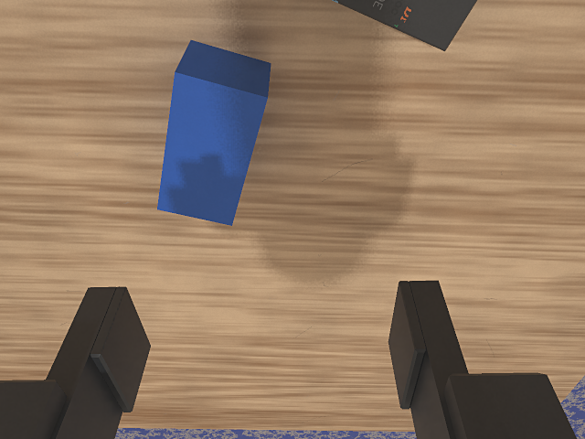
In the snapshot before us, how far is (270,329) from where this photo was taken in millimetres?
358

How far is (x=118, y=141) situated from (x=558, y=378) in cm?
41.8

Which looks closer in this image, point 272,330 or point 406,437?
point 272,330

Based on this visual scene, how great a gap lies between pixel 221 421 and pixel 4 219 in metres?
0.295

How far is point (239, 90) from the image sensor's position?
0.186 m

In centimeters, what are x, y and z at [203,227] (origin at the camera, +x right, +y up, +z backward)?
(-5.7, -0.5, -28.6)

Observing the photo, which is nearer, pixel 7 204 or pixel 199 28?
pixel 199 28

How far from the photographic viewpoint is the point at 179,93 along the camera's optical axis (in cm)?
18.7

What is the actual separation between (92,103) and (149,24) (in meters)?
0.054

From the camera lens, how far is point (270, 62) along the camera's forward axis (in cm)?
21.7

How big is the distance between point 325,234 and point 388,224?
41 millimetres

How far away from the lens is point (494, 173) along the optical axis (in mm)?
259

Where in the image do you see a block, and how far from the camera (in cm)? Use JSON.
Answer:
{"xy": [211, 132], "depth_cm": 19.9}

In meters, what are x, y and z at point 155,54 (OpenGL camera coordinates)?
(-0.065, 0.079, -0.214)

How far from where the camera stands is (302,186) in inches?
10.43

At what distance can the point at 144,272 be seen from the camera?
31.4 cm

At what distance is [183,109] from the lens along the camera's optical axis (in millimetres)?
192

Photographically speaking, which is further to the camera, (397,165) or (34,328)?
(34,328)
